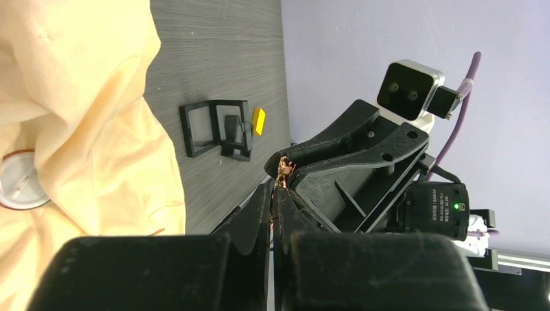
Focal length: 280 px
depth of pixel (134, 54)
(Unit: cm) 19 cm.
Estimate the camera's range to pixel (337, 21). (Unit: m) 0.66 m.
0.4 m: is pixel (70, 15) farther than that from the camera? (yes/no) No.
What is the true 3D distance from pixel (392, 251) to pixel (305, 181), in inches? 5 in.
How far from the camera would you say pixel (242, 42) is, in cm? 51 cm.
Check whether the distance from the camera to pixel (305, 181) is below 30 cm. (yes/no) Yes.
